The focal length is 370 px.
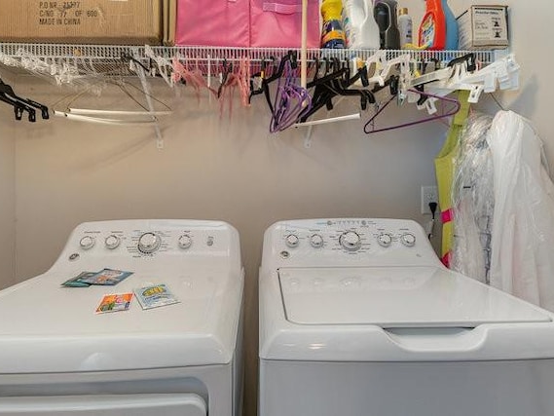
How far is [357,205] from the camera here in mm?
1717

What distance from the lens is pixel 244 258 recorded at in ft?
5.52

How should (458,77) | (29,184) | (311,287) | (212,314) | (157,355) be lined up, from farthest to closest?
1. (29,184)
2. (458,77)
3. (311,287)
4. (212,314)
5. (157,355)

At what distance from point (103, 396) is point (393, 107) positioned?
155 cm

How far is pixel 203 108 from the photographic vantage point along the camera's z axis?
5.42 feet

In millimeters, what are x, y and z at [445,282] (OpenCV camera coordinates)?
(486, 214, 1093)

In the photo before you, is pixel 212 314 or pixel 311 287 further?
pixel 311 287

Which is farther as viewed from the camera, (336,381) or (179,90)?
(179,90)

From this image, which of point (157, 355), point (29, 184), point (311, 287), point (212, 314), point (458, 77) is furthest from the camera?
point (29, 184)

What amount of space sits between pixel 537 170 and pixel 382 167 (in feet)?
2.13

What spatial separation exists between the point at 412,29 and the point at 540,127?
63 centimetres

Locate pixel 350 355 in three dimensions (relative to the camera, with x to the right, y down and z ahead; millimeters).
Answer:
(140, 283, 722)

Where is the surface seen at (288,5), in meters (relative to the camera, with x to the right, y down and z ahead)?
(0.04, -0.70, 1.30)

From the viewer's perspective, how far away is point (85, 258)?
1.26 meters

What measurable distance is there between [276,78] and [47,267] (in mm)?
1282

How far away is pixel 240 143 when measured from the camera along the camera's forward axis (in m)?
1.67

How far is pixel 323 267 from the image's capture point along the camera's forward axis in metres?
1.24

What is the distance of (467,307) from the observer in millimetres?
874

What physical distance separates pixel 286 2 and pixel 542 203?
1.04 metres

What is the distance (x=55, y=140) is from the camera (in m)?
1.61

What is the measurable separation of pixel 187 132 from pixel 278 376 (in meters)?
1.21

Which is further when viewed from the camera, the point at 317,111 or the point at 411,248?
the point at 317,111

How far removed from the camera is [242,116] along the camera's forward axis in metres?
1.67
